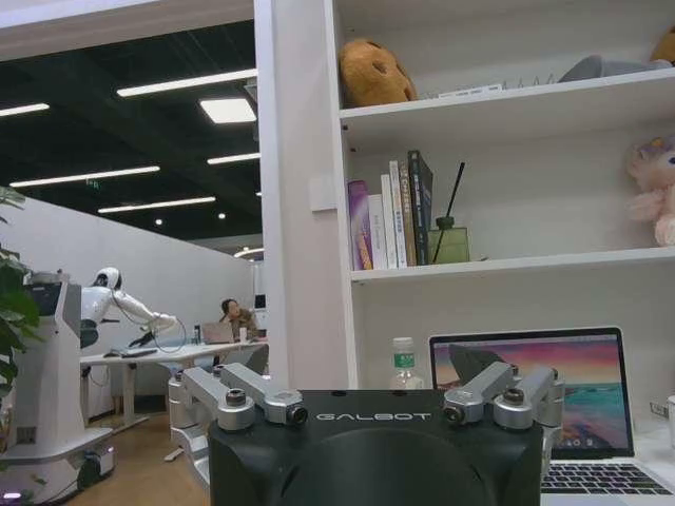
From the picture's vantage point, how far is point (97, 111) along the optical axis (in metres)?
4.88

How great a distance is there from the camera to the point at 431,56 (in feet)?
3.63

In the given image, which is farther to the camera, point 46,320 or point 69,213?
point 69,213

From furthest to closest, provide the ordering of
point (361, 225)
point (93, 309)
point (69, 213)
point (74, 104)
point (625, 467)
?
1. point (74, 104)
2. point (69, 213)
3. point (93, 309)
4. point (361, 225)
5. point (625, 467)

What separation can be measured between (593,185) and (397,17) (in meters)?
0.65

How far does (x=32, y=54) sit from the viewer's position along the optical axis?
1.48 meters

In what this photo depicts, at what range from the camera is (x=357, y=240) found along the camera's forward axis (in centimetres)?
90.3

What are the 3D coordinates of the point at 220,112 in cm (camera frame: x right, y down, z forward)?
(-149.8, -186.8, 528.5)

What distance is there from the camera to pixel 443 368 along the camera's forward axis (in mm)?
690

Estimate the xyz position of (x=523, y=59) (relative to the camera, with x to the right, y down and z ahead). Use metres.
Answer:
(0.481, -0.516, 1.068)

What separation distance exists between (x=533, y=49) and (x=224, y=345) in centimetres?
375.7

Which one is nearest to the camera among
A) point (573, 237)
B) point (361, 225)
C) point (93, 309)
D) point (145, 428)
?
point (361, 225)

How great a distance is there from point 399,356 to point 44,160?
770.8 centimetres

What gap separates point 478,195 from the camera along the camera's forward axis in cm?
104.6

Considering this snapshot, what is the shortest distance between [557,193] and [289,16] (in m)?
0.89

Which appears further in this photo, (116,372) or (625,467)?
(116,372)

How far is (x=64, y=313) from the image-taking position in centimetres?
246.5

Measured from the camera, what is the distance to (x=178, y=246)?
5640mm

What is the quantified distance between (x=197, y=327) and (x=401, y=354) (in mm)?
4258

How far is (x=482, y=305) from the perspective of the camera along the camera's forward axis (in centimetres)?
101.9

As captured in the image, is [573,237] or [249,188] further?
[249,188]

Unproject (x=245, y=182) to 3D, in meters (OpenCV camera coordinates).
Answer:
(-1.528, -1.240, 6.815)

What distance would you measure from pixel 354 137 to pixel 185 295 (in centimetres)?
517.4
